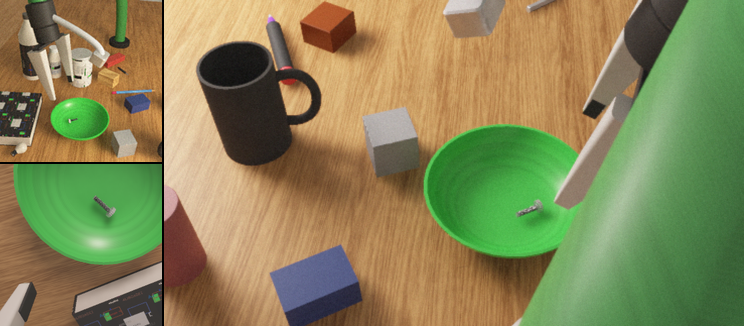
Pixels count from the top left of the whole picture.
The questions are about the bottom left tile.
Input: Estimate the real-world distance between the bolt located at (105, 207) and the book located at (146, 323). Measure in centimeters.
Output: ~14.7 cm
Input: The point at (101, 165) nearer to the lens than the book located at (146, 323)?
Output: yes
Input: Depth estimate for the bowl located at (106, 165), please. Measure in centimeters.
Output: ~18.1 cm
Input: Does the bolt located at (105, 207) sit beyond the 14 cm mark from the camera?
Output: yes
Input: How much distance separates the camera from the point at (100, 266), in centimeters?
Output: ~23.7 cm
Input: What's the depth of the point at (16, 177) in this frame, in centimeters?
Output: ~16.5 cm
